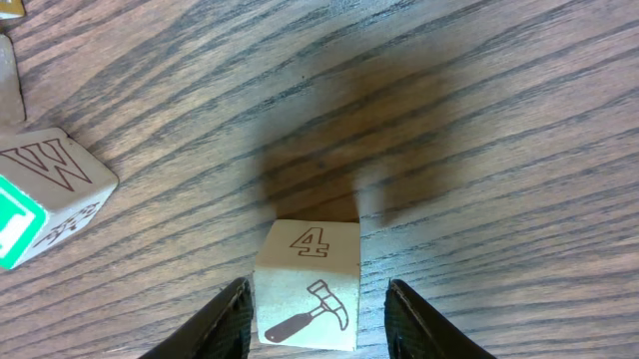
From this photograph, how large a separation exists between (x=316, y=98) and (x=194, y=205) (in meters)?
0.060

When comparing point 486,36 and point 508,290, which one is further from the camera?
point 508,290

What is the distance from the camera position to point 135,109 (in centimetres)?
11.0

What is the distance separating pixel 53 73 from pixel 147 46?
0.037m

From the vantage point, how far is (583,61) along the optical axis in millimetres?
90

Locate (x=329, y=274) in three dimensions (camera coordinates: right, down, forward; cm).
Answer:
(0.4, 2.6, 8.7)

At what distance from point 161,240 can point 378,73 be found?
0.334 ft

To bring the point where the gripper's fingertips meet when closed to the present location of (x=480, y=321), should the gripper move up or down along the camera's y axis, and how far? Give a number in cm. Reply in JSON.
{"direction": "down", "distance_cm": 2.0}

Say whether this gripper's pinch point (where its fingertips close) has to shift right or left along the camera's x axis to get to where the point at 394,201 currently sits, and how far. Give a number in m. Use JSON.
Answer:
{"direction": "right", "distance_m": 0.027}

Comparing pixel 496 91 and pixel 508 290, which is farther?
pixel 508 290

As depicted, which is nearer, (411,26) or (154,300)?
(411,26)

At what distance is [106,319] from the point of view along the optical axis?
14.4cm

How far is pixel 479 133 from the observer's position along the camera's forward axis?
3.92 inches

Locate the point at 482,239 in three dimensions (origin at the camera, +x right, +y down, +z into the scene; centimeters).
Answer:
(5.7, 2.1, 11.1)

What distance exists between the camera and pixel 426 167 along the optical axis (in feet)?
0.344

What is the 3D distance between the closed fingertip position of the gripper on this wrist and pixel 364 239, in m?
0.030

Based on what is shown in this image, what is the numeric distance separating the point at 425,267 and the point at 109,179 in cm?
11.9

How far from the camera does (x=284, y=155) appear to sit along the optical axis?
0.109 m

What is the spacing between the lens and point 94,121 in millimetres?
113

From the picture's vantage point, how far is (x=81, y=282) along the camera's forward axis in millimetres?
139

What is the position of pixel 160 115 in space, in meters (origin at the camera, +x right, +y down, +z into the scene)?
(-0.053, -0.021, 0.110)

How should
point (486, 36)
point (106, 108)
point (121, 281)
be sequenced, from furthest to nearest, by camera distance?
point (121, 281) → point (106, 108) → point (486, 36)

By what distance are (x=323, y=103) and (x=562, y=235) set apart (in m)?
0.091

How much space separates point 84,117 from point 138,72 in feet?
0.091

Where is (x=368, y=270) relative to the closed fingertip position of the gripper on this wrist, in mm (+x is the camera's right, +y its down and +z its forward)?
(20, 0, 25)

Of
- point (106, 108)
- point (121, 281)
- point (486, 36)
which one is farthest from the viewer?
point (121, 281)

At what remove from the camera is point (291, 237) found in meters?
0.104
